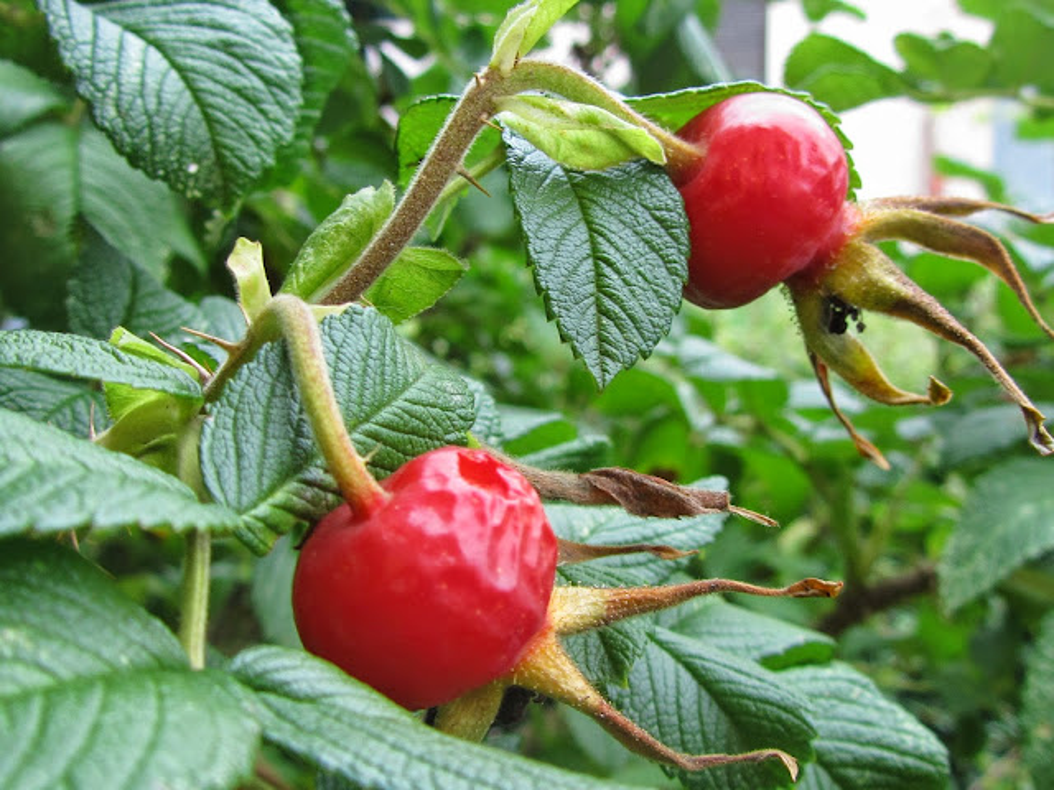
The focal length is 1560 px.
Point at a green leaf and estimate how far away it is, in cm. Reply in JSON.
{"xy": [280, 428], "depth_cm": 15.3}
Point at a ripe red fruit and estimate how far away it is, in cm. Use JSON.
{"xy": [429, 580], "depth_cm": 13.9}
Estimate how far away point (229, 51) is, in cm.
20.2
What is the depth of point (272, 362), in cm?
15.4
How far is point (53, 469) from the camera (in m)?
0.132
